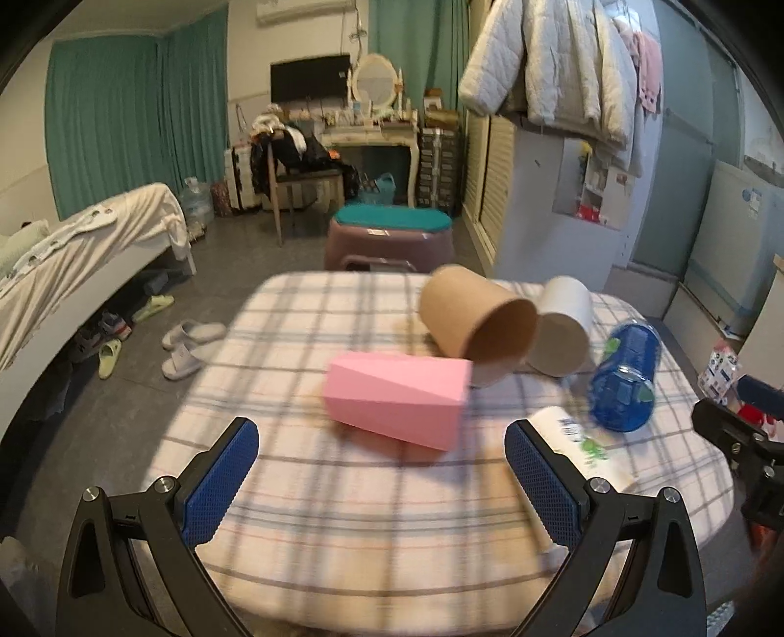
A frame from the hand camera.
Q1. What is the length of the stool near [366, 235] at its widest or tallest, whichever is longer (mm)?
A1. I'd guess 317 mm.

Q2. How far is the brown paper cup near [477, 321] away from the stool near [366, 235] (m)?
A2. I get 0.551 m.

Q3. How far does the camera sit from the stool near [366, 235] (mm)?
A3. The stool near [366, 235] sits about 699 mm away.

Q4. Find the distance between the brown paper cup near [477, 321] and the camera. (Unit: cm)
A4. Depth: 21.0 cm.

